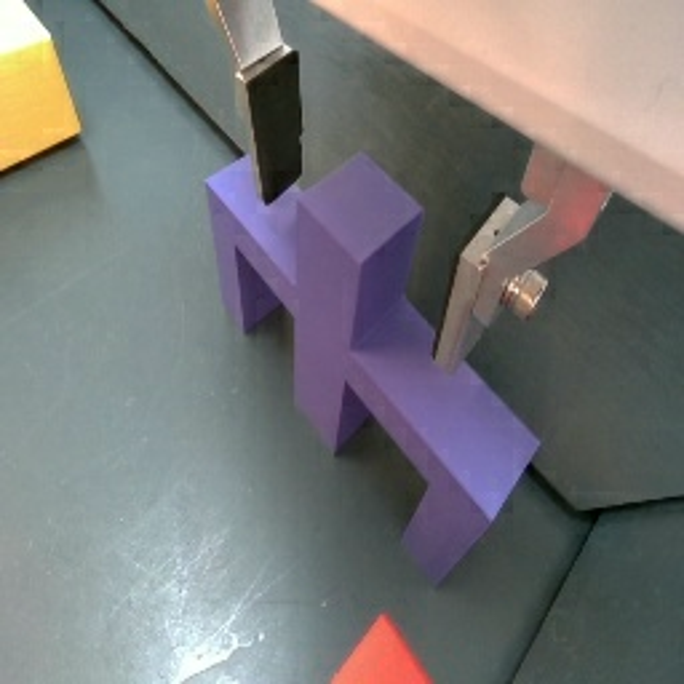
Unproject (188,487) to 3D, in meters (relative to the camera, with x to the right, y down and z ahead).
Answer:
(-0.067, 0.051, 0.191)

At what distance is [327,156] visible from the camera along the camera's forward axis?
0.26 metres

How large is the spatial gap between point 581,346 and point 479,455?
3.59 inches

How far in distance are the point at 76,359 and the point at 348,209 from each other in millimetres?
167

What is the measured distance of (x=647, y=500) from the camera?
186 millimetres

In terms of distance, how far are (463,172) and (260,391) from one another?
13.7 centimetres

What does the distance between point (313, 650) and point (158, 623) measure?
63mm

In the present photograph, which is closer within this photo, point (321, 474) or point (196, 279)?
point (321, 474)

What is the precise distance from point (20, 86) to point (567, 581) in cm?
36.5

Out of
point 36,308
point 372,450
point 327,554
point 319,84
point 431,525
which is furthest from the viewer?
point 319,84

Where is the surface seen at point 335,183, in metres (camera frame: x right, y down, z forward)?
(0.000, -0.040, 0.141)

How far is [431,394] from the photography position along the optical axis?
146 mm

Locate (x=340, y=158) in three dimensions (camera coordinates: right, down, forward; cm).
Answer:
(0.4, -8.4, 25.4)

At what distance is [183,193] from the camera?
282mm

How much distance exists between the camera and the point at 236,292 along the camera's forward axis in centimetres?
21.5

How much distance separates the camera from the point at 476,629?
0.574 ft

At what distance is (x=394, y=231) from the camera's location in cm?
13.3

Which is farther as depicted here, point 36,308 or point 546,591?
point 36,308

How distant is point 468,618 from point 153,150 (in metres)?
0.30

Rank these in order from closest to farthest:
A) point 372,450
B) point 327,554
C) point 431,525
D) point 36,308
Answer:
point 431,525 < point 327,554 < point 372,450 < point 36,308

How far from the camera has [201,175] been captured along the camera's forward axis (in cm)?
29.2

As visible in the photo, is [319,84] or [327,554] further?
[319,84]

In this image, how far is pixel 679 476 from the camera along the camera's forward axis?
0.17 meters
